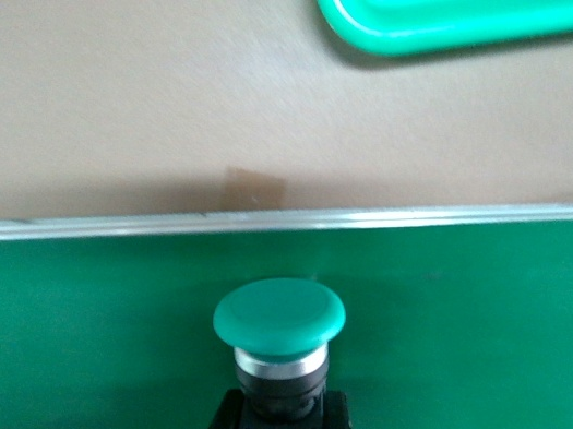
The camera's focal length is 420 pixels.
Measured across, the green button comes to 0.039 meters.
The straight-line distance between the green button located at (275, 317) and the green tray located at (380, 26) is 0.124 meters.
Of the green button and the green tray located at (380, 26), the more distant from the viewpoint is the green tray.
